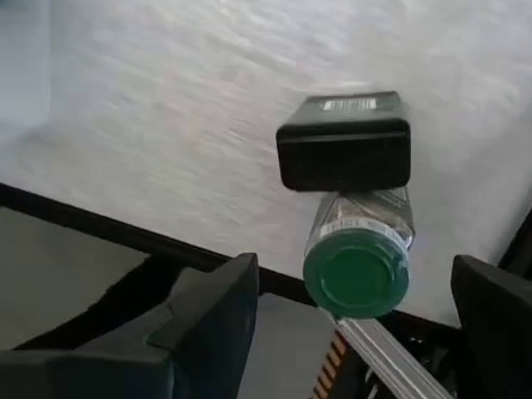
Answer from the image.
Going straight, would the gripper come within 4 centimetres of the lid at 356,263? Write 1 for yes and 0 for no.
1
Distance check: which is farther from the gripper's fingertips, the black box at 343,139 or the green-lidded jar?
the black box
